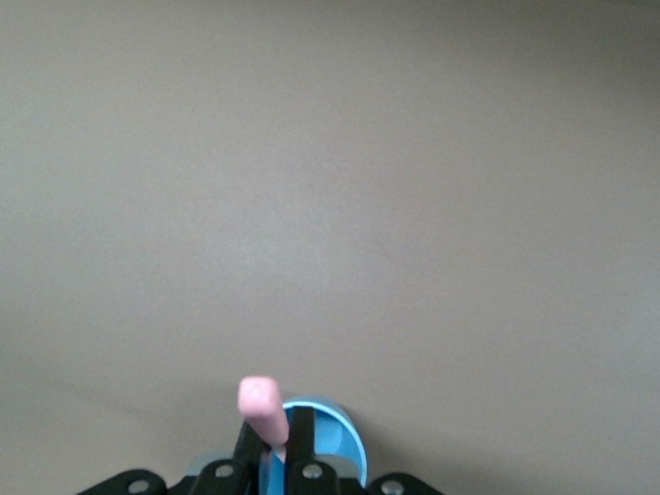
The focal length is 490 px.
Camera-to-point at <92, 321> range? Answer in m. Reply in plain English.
The distance from the camera to the point at <92, 321> is 0.407 m.

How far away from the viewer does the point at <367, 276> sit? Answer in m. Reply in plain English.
The depth of the point at <367, 276> is 0.407 m.

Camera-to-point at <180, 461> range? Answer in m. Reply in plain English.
The point at <180, 461> lies at roughly 0.386 m from the camera.

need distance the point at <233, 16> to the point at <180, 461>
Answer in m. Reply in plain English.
The point at <233, 16> and the point at <180, 461> sit about 0.394 m from each other.

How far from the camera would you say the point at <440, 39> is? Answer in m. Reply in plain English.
The camera is separated from the point at <440, 39> by 0.438 m.

